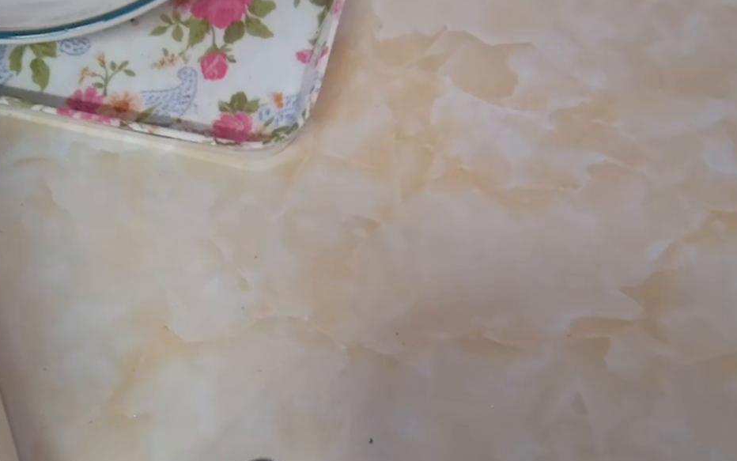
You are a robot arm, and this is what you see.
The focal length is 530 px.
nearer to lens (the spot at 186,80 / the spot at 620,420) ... the spot at 620,420
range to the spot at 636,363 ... 189mm
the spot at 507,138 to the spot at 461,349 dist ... 81mm
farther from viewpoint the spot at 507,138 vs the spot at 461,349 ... the spot at 507,138
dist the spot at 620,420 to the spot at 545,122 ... 105mm
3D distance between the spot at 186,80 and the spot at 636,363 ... 192mm
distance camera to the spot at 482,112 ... 225mm
